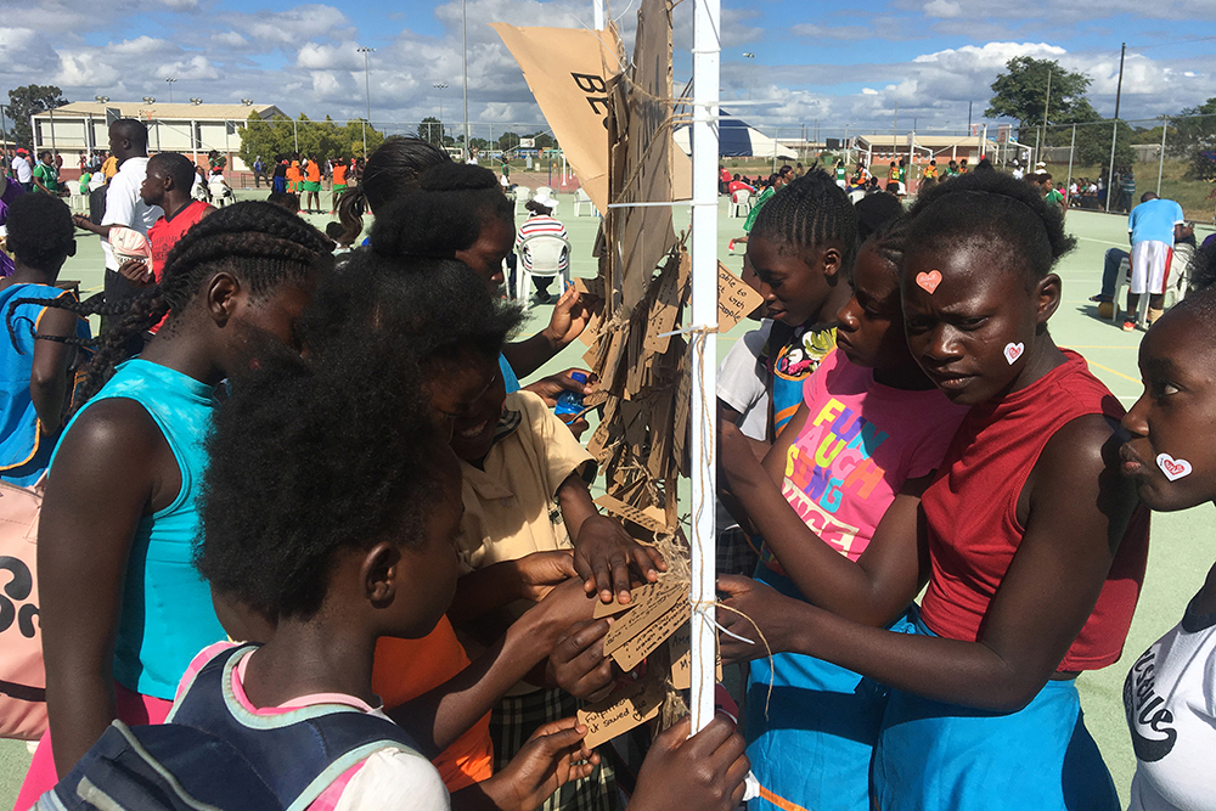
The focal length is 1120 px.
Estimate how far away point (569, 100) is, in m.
1.191
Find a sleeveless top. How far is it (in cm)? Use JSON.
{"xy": [165, 540], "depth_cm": 120.9}
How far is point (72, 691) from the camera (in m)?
1.166
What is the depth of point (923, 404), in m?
1.457
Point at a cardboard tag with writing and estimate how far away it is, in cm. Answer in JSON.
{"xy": [623, 710], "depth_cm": 124.8}
